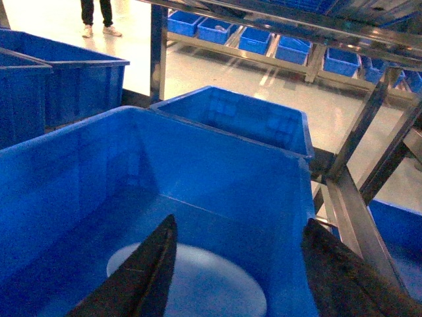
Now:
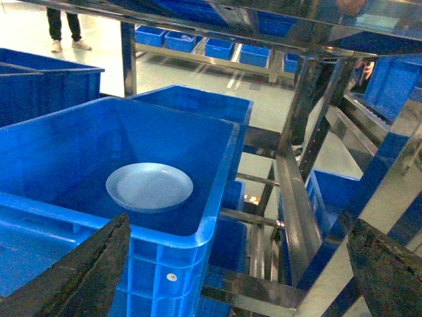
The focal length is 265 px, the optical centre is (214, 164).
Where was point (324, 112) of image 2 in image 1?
[404, 135]
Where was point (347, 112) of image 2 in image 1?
out of view
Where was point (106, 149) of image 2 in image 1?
[119, 174]
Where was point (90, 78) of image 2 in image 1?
[111, 71]
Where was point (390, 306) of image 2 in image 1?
on the gripper
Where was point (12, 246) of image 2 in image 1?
out of view
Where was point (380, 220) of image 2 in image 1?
out of view
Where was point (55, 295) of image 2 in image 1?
on the gripper
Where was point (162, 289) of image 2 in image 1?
out of view
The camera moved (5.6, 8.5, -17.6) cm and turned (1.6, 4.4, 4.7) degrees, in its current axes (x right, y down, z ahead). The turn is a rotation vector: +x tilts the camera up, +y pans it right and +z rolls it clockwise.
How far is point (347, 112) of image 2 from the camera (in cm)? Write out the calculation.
Same point in image 1: out of view, so can't triangulate
Depth ≈ 82.6 cm
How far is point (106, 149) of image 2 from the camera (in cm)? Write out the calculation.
Same point in image 1: (119, 174)
Lens distortion: small
With the camera's turn undone = (119, 174) rotated by (-1.6, -4.4, -4.7) degrees = (97, 191)
Parallax in y = 191 − 149 = 42 px
Pixels from centre = 191 − 164 = 27 px
Depth = (focal length × move down − pixels from centre × move ahead) / parallax = (265 × 8.5 − 27 × (-17.6)) / 42 = (2252.5 − (-475.2)) / 42 = 2727.7 / 42 = 64.9 cm
